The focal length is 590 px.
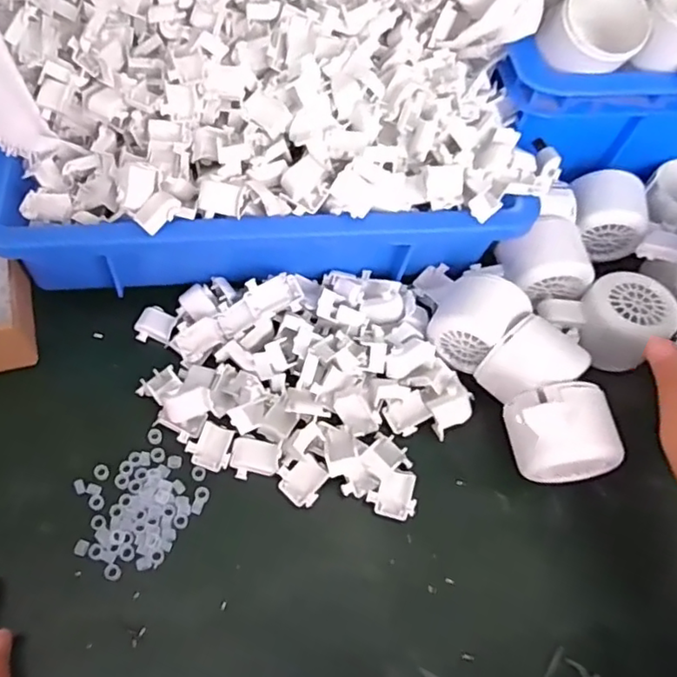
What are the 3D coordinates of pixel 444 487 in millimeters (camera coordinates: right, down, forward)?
(66, 97, 401)

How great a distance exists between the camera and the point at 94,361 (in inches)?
16.12

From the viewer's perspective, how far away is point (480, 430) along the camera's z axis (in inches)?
16.48

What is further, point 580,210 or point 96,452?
point 580,210

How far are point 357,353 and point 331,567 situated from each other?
14.0cm

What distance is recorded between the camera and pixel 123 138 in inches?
15.89

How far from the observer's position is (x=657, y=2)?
43.7 centimetres

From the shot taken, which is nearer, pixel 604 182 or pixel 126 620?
pixel 126 620

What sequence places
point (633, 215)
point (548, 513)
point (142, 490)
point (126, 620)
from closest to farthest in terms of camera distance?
point (126, 620), point (142, 490), point (548, 513), point (633, 215)

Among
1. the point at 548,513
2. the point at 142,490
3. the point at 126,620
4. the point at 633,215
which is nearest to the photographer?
the point at 126,620

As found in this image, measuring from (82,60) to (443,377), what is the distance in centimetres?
32.2

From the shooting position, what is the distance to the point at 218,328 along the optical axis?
42.4 cm

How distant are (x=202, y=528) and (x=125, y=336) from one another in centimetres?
15.2

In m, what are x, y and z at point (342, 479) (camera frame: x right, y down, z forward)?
(0.001, 0.091, 0.386)

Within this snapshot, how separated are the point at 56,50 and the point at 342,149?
0.20 m

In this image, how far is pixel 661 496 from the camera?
0.42 meters

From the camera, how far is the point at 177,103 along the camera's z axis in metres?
0.39

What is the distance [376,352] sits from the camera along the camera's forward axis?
0.42m

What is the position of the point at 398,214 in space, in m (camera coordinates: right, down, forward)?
(0.037, -0.082, 0.410)

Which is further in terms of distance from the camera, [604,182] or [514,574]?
[604,182]

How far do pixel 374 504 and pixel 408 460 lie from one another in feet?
0.13

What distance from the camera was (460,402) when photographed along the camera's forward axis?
0.42m

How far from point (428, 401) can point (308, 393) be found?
0.267 ft
